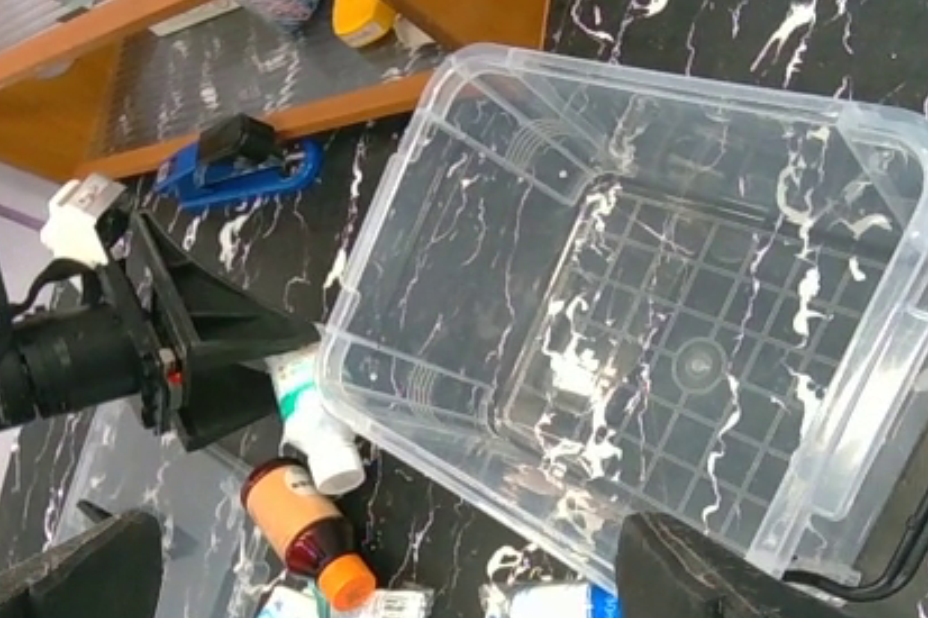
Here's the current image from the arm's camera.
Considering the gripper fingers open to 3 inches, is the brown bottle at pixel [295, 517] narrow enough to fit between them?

Yes

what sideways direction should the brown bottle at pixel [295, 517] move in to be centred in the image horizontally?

right

